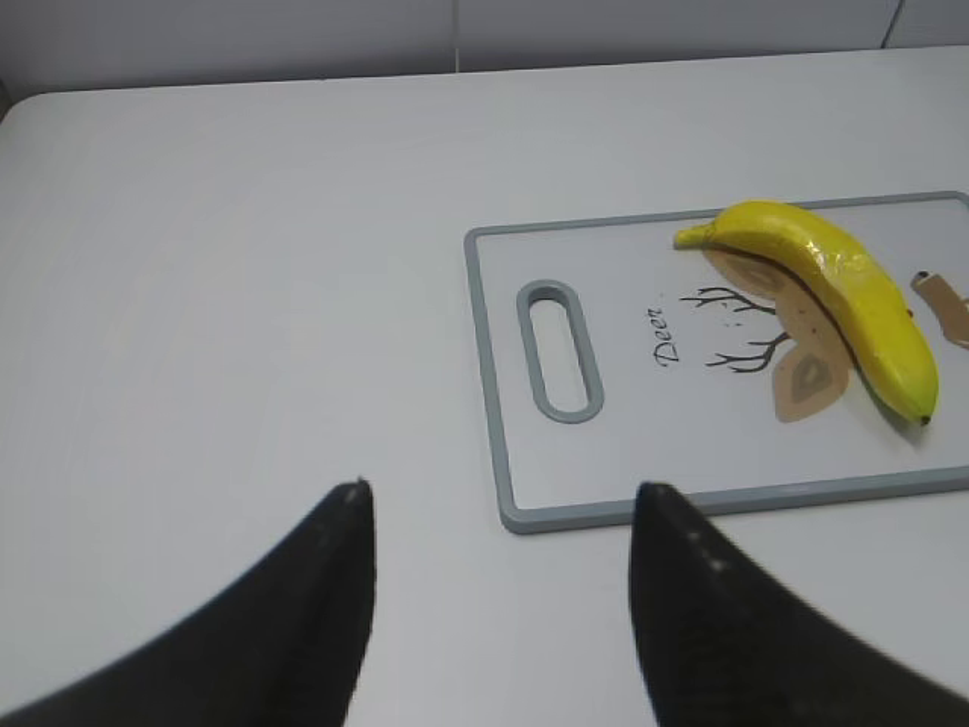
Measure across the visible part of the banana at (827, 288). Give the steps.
True size ≈ 15.9 cm
Opposite edges: (722, 210), (936, 370)
Size in pixels = √((936 − 722)² + (370 − 210)²) = 267 px
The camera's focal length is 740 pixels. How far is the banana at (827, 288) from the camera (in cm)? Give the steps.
Depth = focal length × true size / size in pixels = 740 × 15.9 / 267 = 44.1 cm
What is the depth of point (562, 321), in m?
0.461
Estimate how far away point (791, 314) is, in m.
0.457
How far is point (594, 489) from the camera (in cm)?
38.1
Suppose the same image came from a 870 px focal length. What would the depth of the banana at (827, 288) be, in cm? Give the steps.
Depth = focal length × true size / size in pixels = 870 × 15.9 / 267 = 51.8 cm
